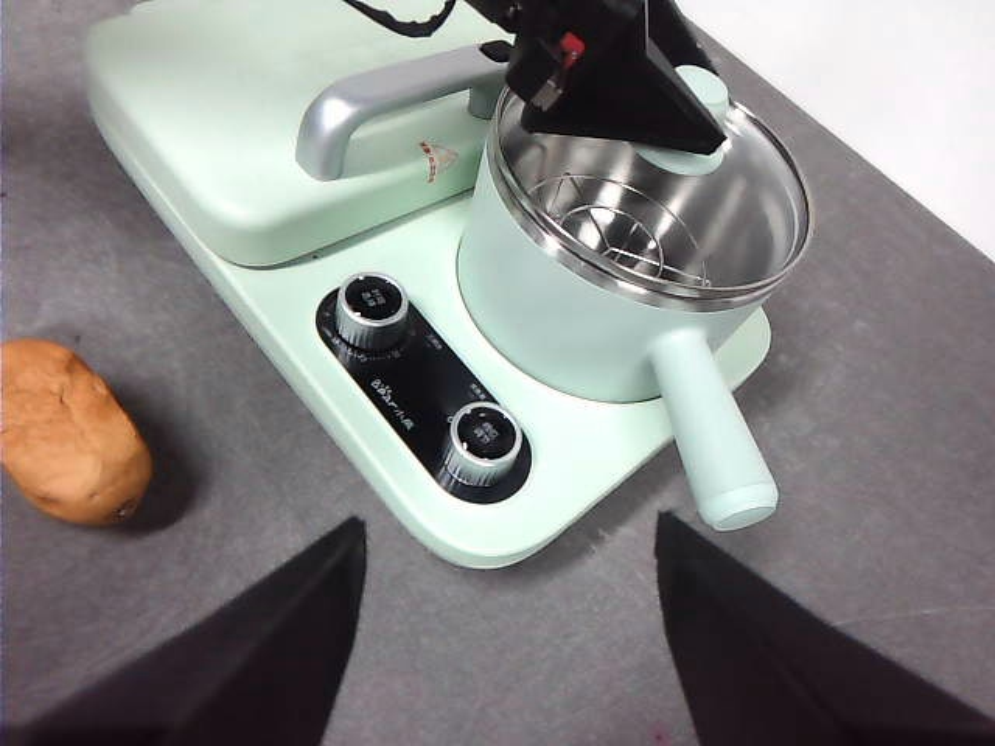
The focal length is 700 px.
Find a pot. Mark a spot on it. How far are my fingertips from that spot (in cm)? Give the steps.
Where the fingertips would meet: at (515, 538), depth ≈ 12.3 cm
Pot: at (568, 283), depth ≈ 29.7 cm
Forward = object depth - fingertip depth = 29.7 - 12.3 = 17.4 cm
Right of the fingertips ≈ 2.4 cm
Down from the fingertips ≈ -6.7 cm
Total distance = √(forward² + right² + down²) = √(17.4² + 2.4² + (-6.7)²) = 18.8 cm
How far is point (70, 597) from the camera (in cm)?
29.8
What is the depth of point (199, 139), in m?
0.339
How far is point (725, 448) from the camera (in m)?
0.279
